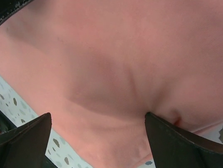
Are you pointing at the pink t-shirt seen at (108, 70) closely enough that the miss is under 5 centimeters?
yes

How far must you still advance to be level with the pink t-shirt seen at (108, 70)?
3.0 centimeters

